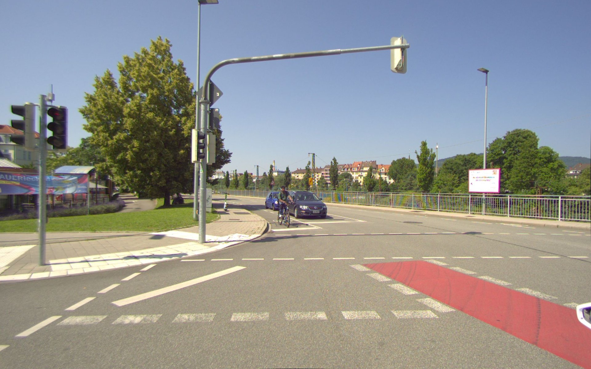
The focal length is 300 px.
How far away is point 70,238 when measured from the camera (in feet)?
26.2

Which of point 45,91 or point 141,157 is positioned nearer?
point 45,91

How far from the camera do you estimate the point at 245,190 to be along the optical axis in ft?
209

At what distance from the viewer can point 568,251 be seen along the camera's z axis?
296 inches

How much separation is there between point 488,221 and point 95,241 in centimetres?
1634

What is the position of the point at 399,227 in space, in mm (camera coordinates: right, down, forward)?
(4005, 1540, 11927)

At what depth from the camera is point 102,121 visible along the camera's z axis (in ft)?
71.8

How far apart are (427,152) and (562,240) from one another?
16850 mm

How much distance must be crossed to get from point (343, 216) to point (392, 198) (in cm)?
1219

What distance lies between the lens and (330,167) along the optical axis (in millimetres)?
37860

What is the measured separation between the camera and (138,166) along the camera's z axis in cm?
2174

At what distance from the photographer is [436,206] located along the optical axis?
22.8m

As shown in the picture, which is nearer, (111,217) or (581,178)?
(111,217)

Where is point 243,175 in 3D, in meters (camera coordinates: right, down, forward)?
(-12.37, -2.43, 69.25)

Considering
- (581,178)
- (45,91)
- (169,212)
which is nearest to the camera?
(45,91)

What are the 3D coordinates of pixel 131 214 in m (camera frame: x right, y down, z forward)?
(-7.41, 1.17, 13.50)

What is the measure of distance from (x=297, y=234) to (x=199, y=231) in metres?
3.30

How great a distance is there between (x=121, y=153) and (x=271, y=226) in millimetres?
14863

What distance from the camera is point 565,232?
10.9m

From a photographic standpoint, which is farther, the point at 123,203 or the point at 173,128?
the point at 123,203

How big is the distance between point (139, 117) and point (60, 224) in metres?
11.0

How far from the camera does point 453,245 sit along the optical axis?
8.18 metres

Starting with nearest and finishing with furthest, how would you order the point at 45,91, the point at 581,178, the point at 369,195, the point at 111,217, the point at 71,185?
the point at 45,91 → the point at 111,217 → the point at 71,185 → the point at 369,195 → the point at 581,178
